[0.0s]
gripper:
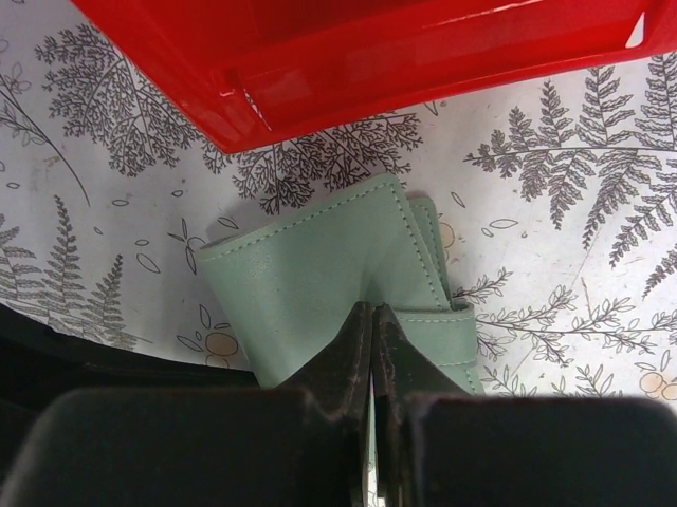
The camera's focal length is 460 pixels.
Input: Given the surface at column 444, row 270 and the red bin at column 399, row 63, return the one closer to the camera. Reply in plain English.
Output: The closer one is the red bin at column 399, row 63.
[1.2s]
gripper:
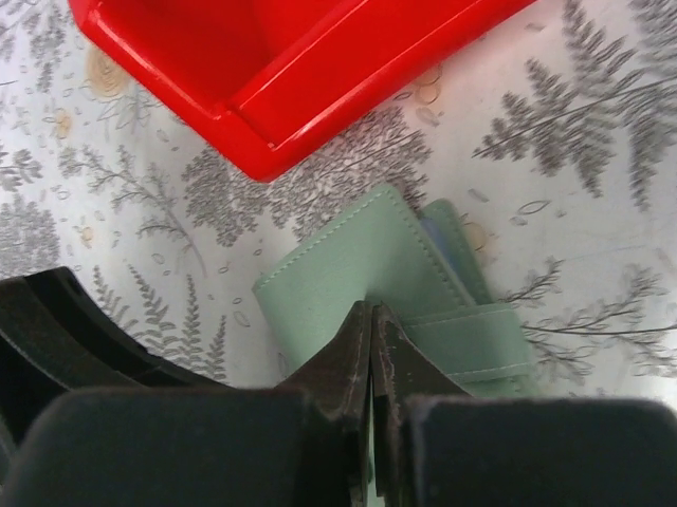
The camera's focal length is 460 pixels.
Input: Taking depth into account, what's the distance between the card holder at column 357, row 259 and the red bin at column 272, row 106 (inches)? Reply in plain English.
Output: I'd say 2.1 inches.
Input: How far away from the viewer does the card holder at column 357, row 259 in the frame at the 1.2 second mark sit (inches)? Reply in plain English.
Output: It's about 5.9 inches away.
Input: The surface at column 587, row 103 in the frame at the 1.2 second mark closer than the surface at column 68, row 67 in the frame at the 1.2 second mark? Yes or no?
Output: yes
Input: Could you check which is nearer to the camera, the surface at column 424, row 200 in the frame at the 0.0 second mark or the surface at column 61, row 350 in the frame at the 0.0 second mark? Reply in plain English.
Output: The surface at column 61, row 350 in the frame at the 0.0 second mark is nearer.
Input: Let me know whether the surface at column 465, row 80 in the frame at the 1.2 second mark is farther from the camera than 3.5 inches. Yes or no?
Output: yes
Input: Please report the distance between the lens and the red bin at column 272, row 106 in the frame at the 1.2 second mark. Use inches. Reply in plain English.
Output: 5.3 inches or so.
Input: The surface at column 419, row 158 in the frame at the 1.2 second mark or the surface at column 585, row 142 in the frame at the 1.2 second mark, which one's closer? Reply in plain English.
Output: It looks like the surface at column 585, row 142 in the frame at the 1.2 second mark is nearer.
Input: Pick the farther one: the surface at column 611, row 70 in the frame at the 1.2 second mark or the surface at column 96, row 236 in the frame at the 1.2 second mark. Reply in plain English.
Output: The more distant is the surface at column 96, row 236 in the frame at the 1.2 second mark.
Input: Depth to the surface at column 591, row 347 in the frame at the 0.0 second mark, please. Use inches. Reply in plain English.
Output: Estimated at 6.5 inches.
